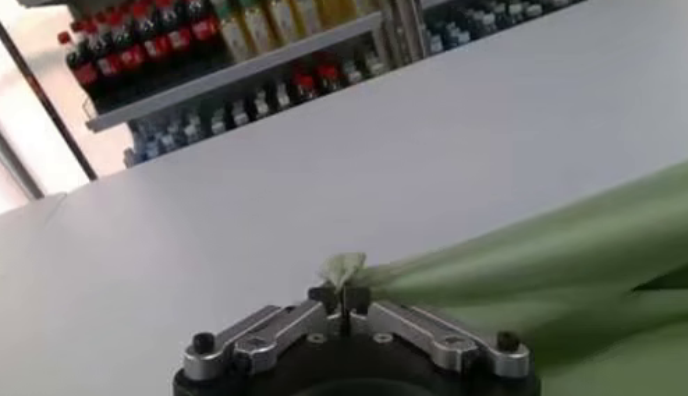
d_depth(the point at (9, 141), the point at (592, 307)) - 161.2 centimeters
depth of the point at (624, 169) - 33.6 centimeters
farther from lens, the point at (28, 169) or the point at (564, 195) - the point at (28, 169)
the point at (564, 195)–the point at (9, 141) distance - 220.8 centimeters
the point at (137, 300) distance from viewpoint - 37.8 centimeters
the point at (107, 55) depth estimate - 119.1 centimeters
